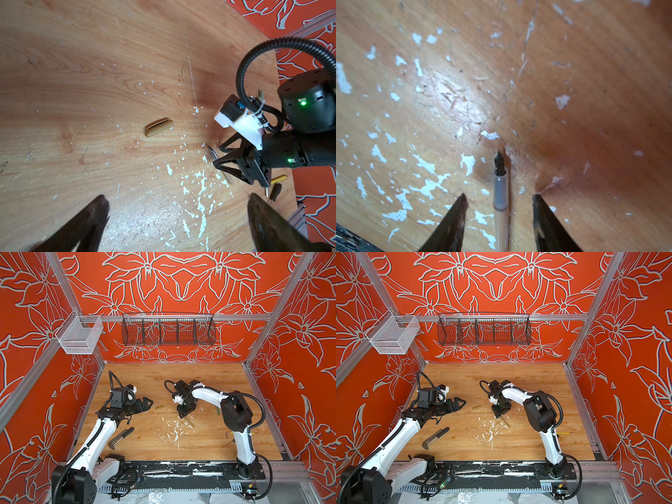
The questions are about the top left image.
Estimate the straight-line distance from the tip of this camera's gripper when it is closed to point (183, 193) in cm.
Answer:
20.6

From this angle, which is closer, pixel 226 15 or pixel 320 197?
pixel 226 15

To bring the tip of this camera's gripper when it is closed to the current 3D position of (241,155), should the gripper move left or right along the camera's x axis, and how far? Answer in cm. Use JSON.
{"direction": "right", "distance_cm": 12.4}

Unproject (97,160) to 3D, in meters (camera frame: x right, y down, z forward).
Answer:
(-0.101, 0.046, 0.213)

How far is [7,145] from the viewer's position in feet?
0.551

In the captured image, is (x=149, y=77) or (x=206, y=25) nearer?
(x=149, y=77)

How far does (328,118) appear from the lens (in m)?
0.161

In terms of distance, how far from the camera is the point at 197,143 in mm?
318

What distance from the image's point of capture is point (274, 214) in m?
0.074

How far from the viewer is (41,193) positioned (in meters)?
0.178

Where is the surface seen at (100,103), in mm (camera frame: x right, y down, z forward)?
(-103, -33, 222)

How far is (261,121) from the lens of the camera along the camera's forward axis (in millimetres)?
227

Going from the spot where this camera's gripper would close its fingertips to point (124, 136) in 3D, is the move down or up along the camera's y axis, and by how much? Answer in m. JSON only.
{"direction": "up", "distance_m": 0.032}

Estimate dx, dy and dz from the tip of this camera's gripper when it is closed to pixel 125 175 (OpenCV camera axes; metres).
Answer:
(-0.071, 0.025, 0.134)

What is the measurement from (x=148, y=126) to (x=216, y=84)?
0.760 feet

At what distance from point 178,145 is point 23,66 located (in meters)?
0.252

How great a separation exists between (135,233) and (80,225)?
0.627 feet

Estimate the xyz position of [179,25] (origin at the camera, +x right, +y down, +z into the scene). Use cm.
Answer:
(2.8, -22.3, 32.8)

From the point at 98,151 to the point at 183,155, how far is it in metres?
0.159

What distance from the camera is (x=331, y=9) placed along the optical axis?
0.518 meters

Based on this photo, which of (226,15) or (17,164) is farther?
(226,15)

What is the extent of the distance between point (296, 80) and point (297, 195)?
0.729 metres

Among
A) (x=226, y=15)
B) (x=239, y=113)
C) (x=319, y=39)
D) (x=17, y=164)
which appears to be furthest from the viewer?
(x=319, y=39)

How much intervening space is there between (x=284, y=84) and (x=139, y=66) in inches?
9.34

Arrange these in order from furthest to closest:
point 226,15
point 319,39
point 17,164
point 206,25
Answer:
1. point 319,39
2. point 226,15
3. point 206,25
4. point 17,164

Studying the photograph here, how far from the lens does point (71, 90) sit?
204 mm

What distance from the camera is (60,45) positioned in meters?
0.202
